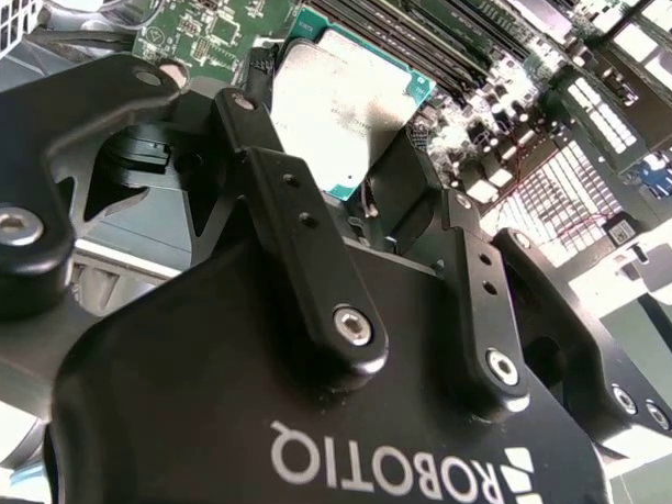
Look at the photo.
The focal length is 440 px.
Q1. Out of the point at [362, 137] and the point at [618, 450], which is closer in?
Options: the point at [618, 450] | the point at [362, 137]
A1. the point at [618, 450]

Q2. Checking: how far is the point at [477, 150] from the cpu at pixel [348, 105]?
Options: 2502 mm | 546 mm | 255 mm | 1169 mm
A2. 255 mm

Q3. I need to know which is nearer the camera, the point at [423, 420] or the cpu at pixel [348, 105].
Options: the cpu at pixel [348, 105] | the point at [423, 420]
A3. the point at [423, 420]

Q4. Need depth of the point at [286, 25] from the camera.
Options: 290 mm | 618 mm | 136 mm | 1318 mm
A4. 290 mm

